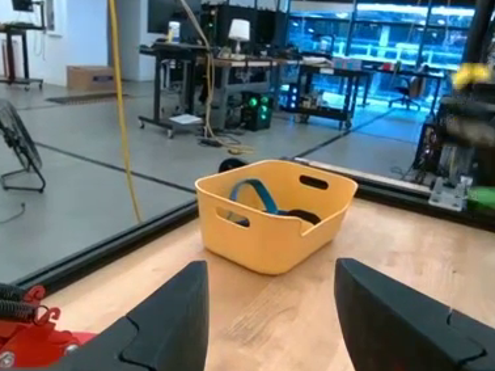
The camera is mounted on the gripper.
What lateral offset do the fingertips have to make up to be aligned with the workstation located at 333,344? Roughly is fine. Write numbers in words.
Right by eight centimetres
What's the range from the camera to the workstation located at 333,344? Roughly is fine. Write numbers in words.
Thirty-seven centimetres
